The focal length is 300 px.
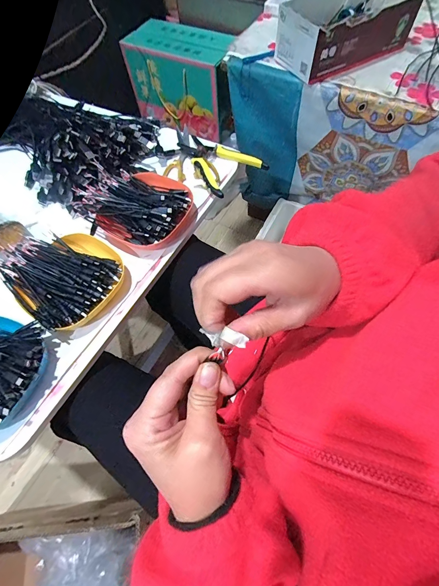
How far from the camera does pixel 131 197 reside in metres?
0.473

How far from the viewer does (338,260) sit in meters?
0.241

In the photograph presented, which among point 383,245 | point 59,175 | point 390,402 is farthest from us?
point 59,175

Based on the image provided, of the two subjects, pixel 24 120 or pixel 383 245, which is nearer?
pixel 383 245

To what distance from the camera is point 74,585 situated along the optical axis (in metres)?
0.489

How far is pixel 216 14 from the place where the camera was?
86.2 cm

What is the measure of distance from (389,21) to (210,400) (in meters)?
0.777

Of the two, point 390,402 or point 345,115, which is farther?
point 345,115

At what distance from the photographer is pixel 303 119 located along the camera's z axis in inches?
26.83

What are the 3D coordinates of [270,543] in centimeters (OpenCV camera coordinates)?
(3.3, 16.3, 19.8)

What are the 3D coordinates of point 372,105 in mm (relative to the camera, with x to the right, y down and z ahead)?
(299, -368, 594)

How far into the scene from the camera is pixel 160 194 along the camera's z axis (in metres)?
0.470

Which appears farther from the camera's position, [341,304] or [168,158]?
[168,158]

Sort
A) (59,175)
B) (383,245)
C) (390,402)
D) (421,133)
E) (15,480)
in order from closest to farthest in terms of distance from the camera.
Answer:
(390,402) < (383,245) < (59,175) < (421,133) < (15,480)

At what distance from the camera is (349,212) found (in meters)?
0.251

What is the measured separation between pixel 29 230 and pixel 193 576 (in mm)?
517

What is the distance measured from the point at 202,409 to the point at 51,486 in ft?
2.741

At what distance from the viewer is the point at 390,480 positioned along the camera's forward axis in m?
0.170

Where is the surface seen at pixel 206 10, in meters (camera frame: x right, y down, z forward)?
(-0.038, -0.805, 0.864)

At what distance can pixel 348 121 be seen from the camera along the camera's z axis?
25.04 inches

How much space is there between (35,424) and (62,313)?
136 mm

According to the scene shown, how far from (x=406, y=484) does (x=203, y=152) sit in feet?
1.779

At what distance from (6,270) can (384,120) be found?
717 millimetres
